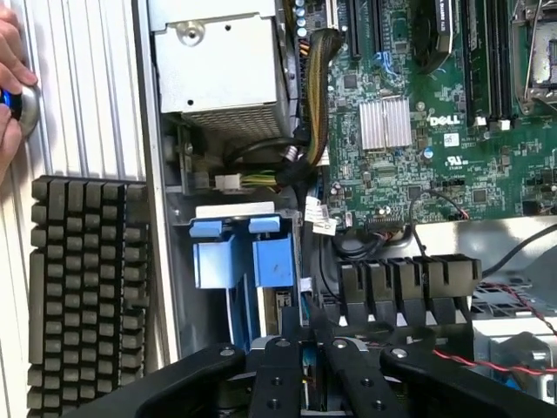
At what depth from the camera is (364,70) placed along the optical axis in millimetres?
315

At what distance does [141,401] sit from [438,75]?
13.33 inches

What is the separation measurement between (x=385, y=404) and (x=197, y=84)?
167mm

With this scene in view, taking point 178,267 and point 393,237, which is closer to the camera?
point 178,267

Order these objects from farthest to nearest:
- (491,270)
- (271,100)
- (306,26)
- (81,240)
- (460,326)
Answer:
1. (81,240)
2. (306,26)
3. (491,270)
4. (460,326)
5. (271,100)

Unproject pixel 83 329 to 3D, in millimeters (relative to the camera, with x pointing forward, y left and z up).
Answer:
(340, 195, -117)

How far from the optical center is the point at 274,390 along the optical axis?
0.08m

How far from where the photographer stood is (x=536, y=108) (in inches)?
12.00

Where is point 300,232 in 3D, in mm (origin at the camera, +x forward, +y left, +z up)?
(264, -17, -15)

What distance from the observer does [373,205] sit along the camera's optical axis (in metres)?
0.32

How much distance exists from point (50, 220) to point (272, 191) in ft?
0.77

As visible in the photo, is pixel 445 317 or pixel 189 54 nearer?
pixel 189 54

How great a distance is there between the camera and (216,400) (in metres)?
0.10

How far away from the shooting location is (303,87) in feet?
0.96

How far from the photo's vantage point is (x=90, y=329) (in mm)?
340

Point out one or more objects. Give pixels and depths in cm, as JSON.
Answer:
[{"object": "black keyboard", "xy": [87, 287], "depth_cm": 34.1}, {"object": "Dell motherboard", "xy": [435, 104], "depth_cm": 31.2}]

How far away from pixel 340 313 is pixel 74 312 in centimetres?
26.7

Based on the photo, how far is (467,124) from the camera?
0.31m
